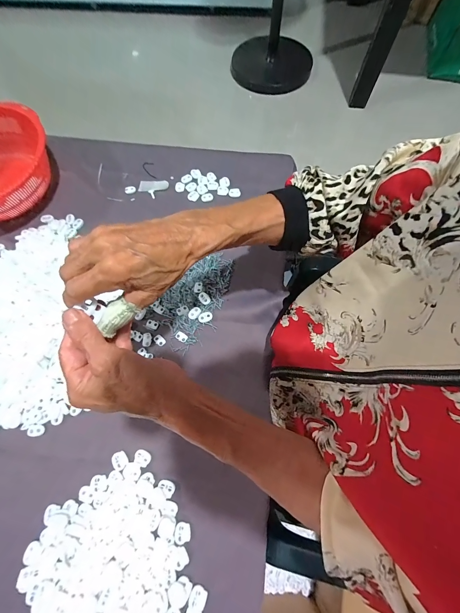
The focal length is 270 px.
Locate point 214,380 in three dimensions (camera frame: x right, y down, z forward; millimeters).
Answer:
(-23, 111, 405)

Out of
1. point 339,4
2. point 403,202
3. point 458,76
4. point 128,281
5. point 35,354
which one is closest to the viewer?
point 128,281

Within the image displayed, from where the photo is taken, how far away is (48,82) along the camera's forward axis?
5.220 feet

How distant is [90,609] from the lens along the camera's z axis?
0.29 metres

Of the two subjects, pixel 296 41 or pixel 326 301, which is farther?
pixel 296 41

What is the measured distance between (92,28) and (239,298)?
6.342ft

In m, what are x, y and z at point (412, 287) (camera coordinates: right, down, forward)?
(0.170, -0.018, 0.251)

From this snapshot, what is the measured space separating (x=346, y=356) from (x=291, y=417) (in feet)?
0.36

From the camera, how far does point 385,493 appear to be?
0.671 ft

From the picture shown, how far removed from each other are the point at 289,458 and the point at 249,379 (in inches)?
6.56

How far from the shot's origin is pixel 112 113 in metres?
1.84

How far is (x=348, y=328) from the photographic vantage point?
318 mm

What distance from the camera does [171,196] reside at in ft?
1.70

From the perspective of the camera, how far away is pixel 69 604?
29.6 cm

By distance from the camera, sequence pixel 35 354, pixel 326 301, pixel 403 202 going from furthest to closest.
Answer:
pixel 35 354, pixel 326 301, pixel 403 202

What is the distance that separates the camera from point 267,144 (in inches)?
64.32

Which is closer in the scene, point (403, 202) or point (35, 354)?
point (403, 202)

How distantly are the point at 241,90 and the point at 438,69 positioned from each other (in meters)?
0.94

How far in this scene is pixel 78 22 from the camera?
4.618 feet

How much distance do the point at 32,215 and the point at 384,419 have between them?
0.66 m

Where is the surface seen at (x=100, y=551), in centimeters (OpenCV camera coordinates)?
(-15.0, 28.3, 31.1)

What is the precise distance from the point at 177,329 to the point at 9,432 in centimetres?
26.6

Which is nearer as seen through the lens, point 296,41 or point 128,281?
point 128,281
